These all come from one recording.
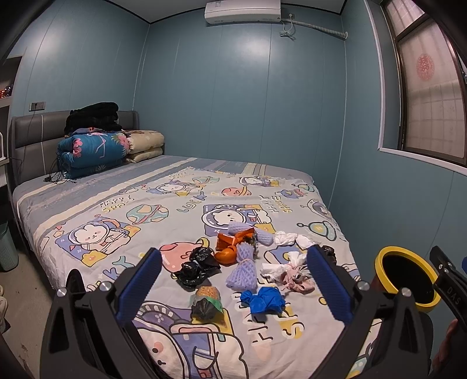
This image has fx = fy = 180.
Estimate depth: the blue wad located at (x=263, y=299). 0.29 metres or so.
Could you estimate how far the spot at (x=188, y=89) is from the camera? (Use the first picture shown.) It's roughly 1.80 metres from the lens.
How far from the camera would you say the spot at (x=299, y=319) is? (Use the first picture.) About 0.27 metres from the camera.
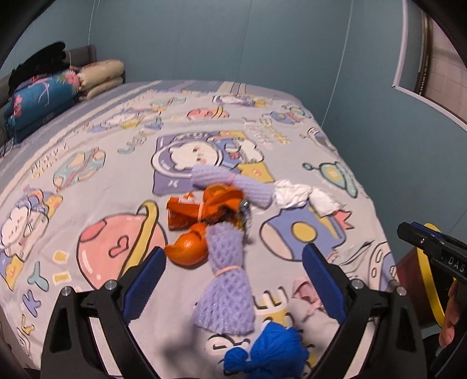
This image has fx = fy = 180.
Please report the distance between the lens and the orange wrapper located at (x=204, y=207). I'd estimate 0.24 metres.
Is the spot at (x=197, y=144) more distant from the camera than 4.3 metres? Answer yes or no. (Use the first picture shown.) no
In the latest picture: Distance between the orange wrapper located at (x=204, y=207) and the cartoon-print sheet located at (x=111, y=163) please Best guess: 0.29 metres.
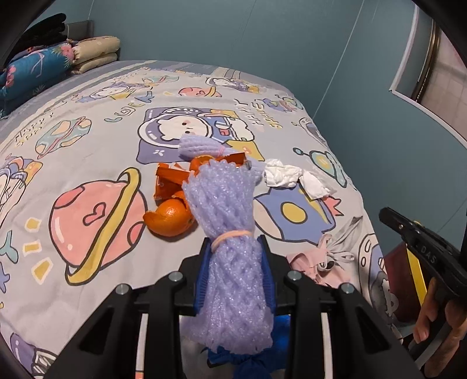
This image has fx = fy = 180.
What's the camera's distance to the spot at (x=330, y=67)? Approximately 1.09 metres.
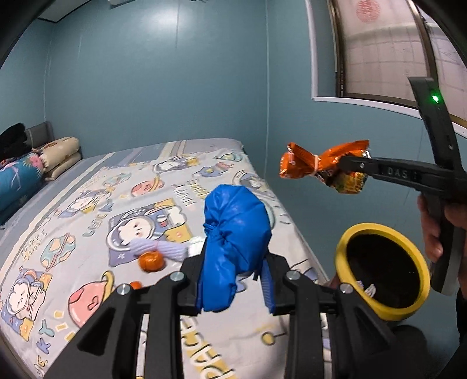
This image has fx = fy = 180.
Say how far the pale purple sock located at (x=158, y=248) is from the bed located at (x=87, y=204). They're about 0.53 metres apart.
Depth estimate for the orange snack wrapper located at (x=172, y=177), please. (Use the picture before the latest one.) I'd estimate 0.21 metres.
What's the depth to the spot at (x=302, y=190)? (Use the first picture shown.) That's 1.08 metres.
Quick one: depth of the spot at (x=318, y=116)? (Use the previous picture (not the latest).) The depth is 1.37 metres.
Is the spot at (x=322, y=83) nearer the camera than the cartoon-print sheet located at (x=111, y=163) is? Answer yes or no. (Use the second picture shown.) no
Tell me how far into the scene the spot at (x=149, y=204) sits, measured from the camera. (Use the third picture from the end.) 0.28 metres from the camera.
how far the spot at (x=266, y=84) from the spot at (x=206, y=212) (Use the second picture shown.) Around 1.51 metres.
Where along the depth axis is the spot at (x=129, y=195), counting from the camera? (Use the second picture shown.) Around 0.29 metres.
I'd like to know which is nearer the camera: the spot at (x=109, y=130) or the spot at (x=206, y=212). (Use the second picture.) The spot at (x=206, y=212) is closer.
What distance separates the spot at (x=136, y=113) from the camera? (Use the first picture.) It's about 2.04 metres away.
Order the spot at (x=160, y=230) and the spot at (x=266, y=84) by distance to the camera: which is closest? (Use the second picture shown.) The spot at (x=160, y=230) is nearer the lens.
